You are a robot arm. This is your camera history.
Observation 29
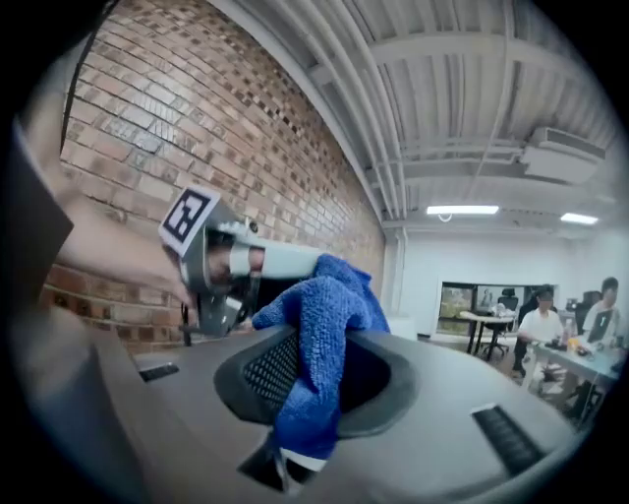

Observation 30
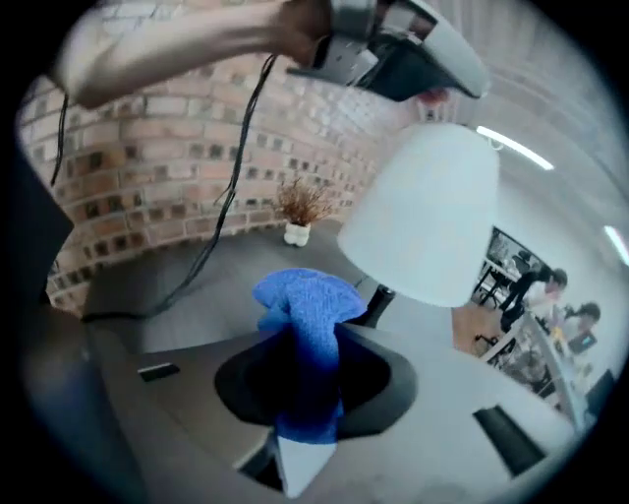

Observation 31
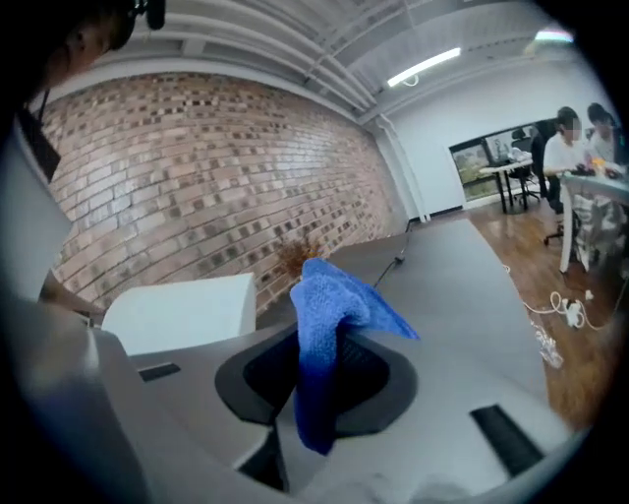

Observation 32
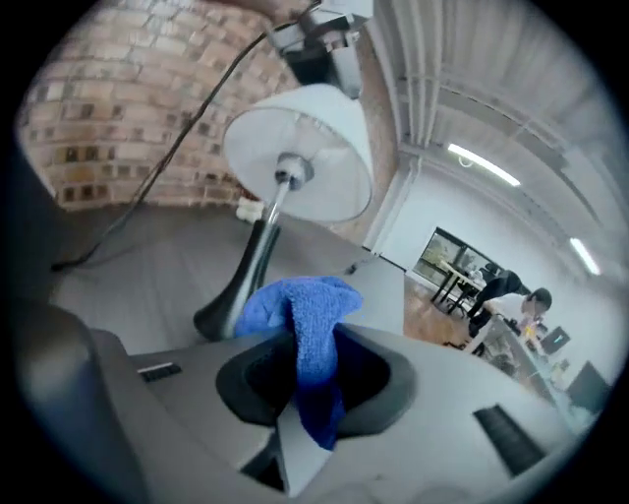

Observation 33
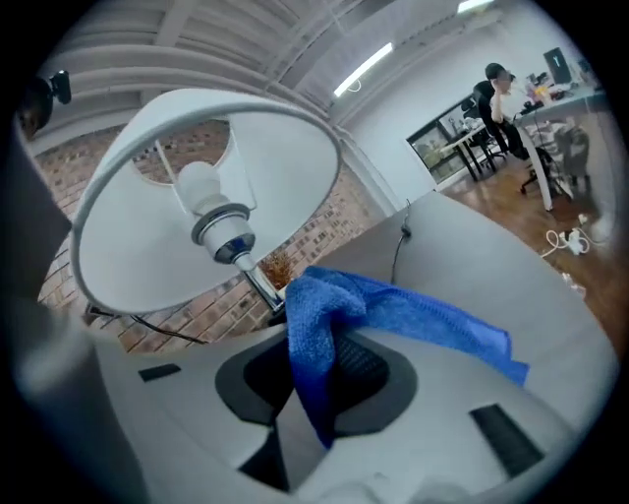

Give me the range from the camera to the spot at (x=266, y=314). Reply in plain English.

Around 0.65 m.

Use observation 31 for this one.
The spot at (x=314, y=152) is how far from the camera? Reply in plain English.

It's 1.13 m away.

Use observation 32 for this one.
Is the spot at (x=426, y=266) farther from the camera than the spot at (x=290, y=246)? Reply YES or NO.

YES

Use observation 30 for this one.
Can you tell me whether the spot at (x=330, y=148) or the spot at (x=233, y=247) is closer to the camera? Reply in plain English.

Looks like the spot at (x=233, y=247).

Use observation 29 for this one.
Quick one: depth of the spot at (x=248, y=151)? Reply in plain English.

Looks like 0.53 m.

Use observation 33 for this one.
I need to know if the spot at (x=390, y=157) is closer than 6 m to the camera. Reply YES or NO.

YES

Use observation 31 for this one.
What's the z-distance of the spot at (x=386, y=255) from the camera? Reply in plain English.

I'd estimate 0.62 m.

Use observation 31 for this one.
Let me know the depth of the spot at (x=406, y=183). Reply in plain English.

I'd estimate 2.90 m.

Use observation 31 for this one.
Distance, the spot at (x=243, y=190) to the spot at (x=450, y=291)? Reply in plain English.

Close to 0.87 m.

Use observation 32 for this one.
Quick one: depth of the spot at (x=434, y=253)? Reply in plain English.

I'd say 2.96 m.

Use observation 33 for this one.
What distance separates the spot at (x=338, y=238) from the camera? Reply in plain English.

1.39 m or so.

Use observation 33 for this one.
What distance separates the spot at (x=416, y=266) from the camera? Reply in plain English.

Around 0.26 m.

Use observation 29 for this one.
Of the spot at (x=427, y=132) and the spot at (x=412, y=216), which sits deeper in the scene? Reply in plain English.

the spot at (x=412, y=216)

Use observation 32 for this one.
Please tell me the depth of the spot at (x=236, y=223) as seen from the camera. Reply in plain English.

About 0.50 m.

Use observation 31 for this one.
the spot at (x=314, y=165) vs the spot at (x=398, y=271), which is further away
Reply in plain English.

The spot at (x=314, y=165), by depth.

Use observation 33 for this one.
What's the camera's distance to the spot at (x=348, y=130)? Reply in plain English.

Maybe 2.86 m.

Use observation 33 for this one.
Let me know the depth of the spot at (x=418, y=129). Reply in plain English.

2.24 m from the camera.

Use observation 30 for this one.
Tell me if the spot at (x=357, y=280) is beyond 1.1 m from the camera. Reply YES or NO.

NO

